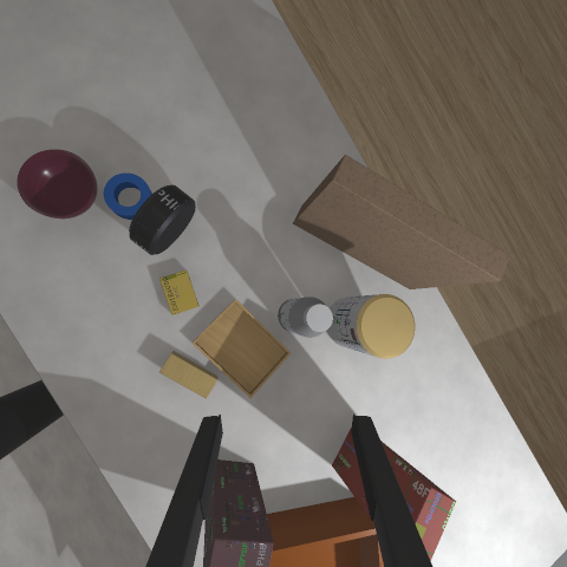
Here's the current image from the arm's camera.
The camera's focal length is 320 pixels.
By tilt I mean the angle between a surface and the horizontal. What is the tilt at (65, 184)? 0°
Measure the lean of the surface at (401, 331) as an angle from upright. 90°
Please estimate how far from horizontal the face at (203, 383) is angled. 0°
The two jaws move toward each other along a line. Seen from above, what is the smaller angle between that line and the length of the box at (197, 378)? 32°
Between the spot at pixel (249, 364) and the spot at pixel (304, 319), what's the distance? 5.1 inches
